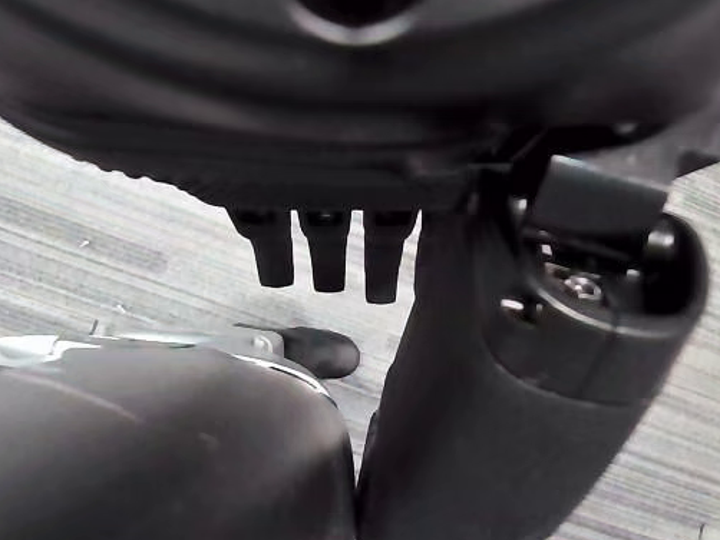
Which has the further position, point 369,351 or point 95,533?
point 369,351

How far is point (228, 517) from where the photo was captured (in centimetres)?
7.9

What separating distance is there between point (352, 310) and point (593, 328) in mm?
612

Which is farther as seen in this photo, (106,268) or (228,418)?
(106,268)

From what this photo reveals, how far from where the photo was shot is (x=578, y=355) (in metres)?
0.050

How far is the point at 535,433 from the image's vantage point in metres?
0.059

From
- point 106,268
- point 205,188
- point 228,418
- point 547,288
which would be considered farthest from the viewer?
point 106,268

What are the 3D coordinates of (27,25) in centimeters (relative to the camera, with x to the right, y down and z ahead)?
(-3.4, -2.5, 4.7)

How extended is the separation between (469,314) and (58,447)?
7.4 centimetres

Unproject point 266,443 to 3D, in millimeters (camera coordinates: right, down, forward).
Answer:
(-22, 41, 98)

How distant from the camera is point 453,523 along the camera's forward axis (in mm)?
75

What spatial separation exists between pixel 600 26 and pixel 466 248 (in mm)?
30

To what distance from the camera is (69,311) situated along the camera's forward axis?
0.627 metres

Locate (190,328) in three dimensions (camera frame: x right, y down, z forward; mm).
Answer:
(-247, 88, 633)

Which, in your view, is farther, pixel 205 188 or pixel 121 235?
pixel 121 235

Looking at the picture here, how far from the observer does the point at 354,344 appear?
64.7cm

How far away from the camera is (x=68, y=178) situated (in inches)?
25.73

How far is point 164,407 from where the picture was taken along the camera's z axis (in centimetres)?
9.3

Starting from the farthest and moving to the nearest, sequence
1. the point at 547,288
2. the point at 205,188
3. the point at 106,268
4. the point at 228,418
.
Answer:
the point at 106,268
the point at 228,418
the point at 205,188
the point at 547,288

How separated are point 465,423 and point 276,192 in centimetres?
4.6

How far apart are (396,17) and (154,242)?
67.5 centimetres

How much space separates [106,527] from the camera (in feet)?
0.217
